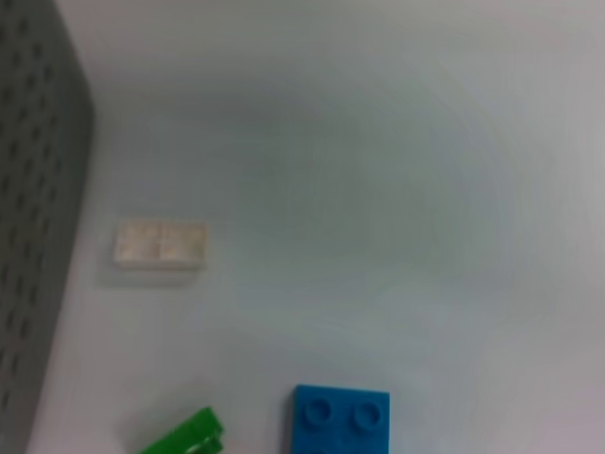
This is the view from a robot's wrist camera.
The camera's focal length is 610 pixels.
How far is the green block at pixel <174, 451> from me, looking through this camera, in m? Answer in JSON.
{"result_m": 0.188}
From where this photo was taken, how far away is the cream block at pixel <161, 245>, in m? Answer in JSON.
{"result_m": 0.213}
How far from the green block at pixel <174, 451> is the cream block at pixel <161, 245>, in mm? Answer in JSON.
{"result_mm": 68}
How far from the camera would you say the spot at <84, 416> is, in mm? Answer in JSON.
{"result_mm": 202}
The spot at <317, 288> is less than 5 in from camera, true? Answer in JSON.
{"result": false}
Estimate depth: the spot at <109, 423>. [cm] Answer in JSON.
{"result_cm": 20.2}
